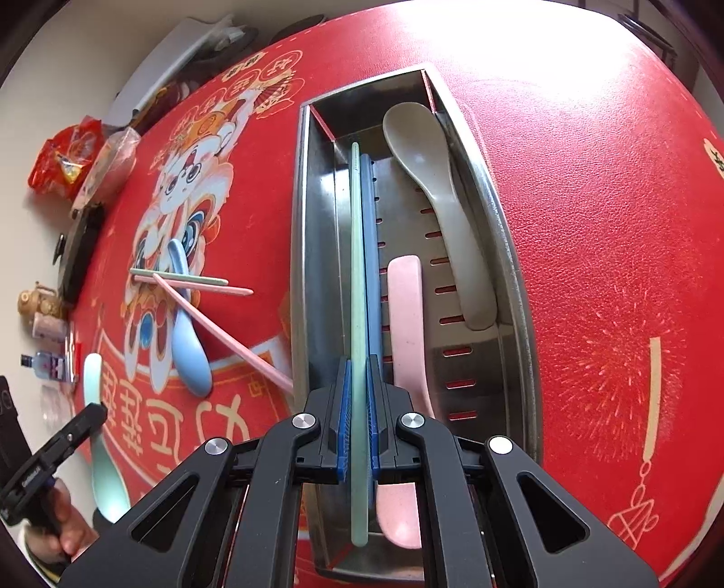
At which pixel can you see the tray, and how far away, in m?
[511, 253], 0.093 m

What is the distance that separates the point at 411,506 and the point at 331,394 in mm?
74

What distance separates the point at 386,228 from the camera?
0.519ft

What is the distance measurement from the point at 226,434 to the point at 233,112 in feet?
1.20

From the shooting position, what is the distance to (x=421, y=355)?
117 mm

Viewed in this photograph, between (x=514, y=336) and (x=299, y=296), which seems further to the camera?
(x=299, y=296)

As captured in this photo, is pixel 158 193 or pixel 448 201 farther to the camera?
pixel 158 193

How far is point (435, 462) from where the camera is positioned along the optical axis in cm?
6.1

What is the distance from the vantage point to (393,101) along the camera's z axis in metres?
0.16

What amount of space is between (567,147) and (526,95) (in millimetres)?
61

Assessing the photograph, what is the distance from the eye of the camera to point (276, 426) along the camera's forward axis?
2.95 inches

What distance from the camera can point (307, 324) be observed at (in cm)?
12.0

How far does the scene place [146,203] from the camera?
317mm

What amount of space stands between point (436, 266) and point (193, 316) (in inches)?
6.88

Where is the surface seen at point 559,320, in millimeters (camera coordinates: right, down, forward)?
(102, 10, 113)

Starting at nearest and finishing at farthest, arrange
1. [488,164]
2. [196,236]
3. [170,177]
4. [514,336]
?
[514,336] → [488,164] → [196,236] → [170,177]

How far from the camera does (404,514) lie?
102mm

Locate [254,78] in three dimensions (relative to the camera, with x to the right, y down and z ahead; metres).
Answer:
(-0.153, -0.332, 0.298)
